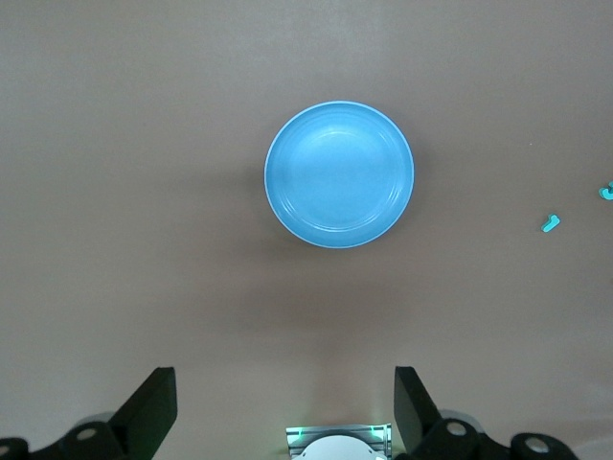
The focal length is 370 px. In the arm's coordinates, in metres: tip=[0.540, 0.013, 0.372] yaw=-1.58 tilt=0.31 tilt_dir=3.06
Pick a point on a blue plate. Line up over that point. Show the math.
Blue plate: at (339, 162)
Going straight down, the gripper lands at: (307, 175)
Offset right in the picture ≈ 0.044 m
Offset up in the picture ≈ 0.016 m
Picture right, in the arm's axes = (cos(yaw), sin(yaw)) = (cos(-1.58), sin(-1.58)) = (-0.009, -1.000)
Picture up, in the arm's axes = (-sin(yaw), cos(yaw)) = (1.000, -0.009)
Move = offset right × picture right + offset up × picture up = 0.044 × (-0.009, -1.000) + 0.016 × (1.000, -0.009) = (0.016, -0.044) m
New position = tip + move = (0.540, 0.013) + (0.016, -0.044) = (0.556, -0.031) m
Distance to move = √(0.016² + (-0.044)²) = 0.047 m
Lined up already (within 0.02 m)? 0.047 ≥ 0.02, so no
